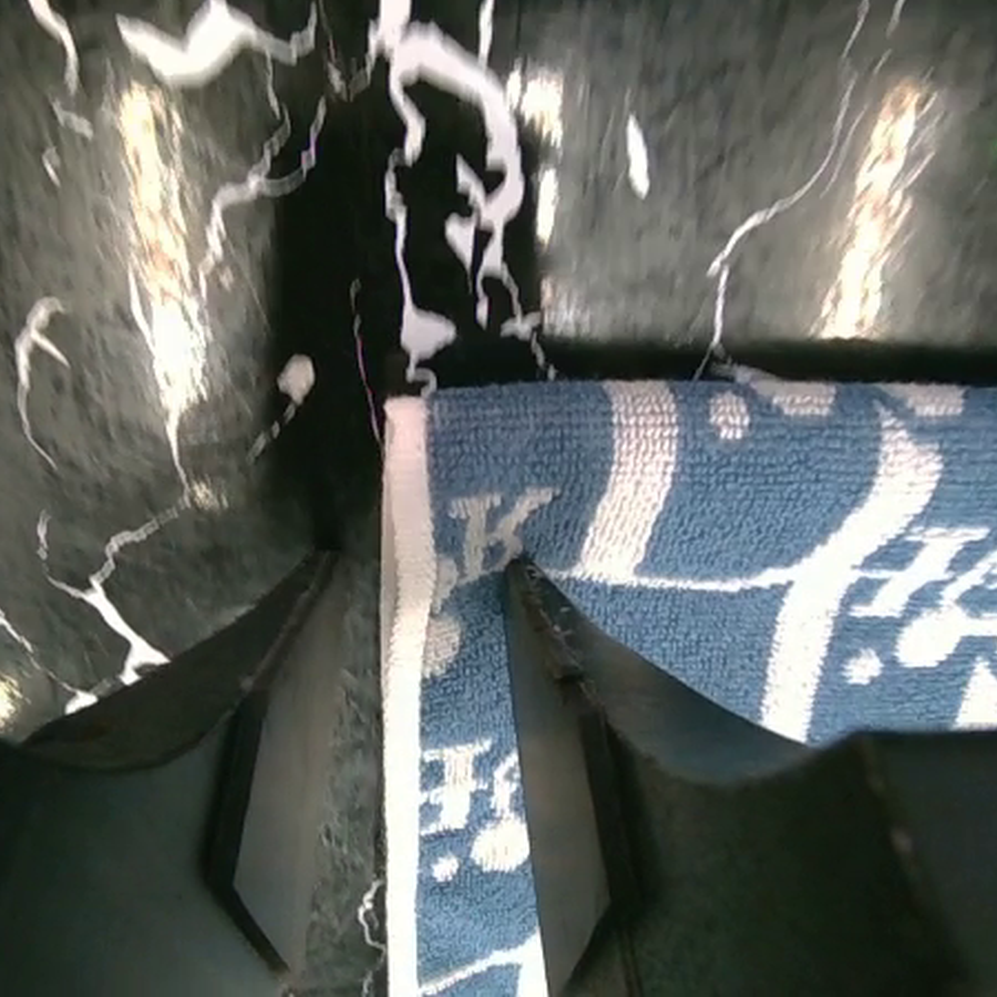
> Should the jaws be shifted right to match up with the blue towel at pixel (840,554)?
yes
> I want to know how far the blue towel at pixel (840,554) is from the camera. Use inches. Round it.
6
